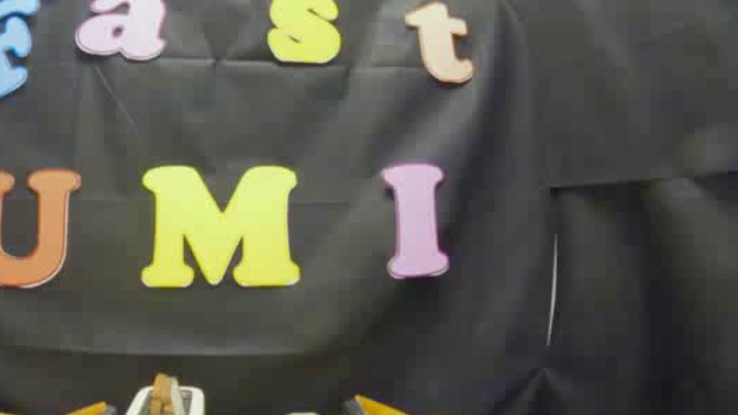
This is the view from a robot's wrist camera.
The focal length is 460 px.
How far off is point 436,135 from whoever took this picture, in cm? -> 114.9
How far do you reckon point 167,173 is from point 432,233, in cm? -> 63.9
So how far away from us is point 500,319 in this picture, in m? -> 1.140
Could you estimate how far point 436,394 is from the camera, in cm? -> 107.0
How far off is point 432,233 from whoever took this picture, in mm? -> 1103
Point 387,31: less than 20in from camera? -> No.
